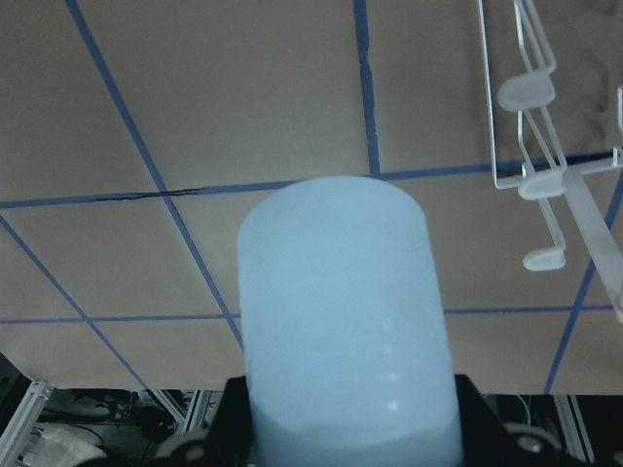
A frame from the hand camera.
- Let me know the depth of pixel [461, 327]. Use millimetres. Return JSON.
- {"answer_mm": 627}
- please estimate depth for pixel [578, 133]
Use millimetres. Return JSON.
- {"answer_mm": 408}
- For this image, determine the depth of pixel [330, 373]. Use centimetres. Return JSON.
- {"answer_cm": 11.1}
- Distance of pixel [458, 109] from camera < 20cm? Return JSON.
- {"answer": false}
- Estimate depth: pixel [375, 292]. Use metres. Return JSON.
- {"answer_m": 0.118}
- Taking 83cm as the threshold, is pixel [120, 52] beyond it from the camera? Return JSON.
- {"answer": false}
